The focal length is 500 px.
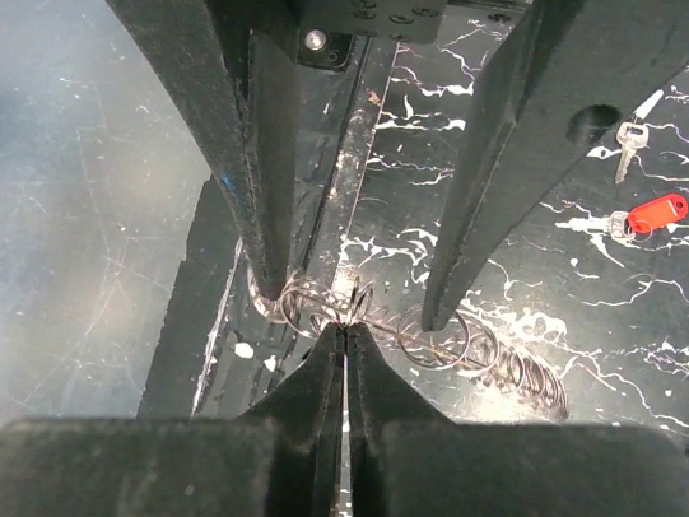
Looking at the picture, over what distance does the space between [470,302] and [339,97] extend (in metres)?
0.23

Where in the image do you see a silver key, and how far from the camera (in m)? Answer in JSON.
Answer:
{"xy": [629, 148], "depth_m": 0.420}

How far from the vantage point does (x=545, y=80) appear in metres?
0.08

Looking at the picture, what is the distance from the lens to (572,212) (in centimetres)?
42.3

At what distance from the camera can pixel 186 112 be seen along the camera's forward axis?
0.10 m

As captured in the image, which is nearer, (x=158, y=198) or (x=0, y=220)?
(x=158, y=198)

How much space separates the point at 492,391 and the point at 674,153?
25.2 centimetres

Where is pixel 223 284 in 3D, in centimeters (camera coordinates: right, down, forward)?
(-11.4, 2.5, 47.4)

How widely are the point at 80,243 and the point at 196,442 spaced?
0.54m

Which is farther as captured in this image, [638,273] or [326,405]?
[638,273]

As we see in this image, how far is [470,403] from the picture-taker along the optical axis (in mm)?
417

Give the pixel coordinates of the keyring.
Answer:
[506, 368]

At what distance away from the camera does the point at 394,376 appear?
0.330 ft

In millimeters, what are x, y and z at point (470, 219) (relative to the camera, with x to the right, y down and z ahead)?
(27, -8, 108)

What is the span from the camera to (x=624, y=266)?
1.342 ft

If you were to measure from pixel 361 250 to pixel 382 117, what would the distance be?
0.413 feet

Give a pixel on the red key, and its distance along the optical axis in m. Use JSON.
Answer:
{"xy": [651, 213], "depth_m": 0.407}

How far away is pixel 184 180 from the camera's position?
49.8cm

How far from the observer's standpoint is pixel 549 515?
29 millimetres

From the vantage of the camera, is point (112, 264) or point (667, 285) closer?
point (667, 285)
